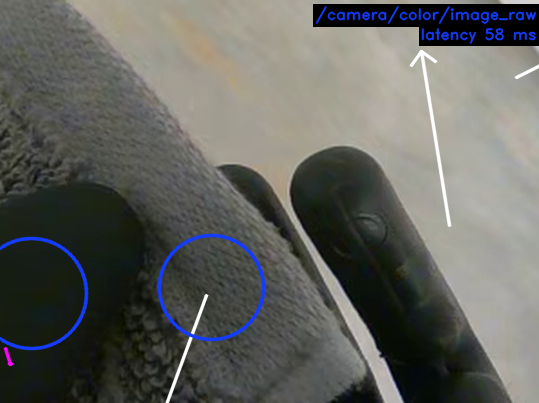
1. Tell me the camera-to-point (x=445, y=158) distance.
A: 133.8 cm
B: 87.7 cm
B
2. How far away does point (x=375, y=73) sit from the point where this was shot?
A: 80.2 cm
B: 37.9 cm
A
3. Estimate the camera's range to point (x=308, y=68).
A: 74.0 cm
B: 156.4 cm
A
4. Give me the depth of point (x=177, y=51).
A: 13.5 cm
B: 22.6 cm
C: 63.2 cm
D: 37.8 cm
C
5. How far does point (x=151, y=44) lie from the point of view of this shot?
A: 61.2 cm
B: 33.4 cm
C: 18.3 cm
A
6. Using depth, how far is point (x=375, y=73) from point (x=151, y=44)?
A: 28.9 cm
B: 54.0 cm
A
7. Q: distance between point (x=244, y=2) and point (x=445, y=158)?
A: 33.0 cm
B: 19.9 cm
A
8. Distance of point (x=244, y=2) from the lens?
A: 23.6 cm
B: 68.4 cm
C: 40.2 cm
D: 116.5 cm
B
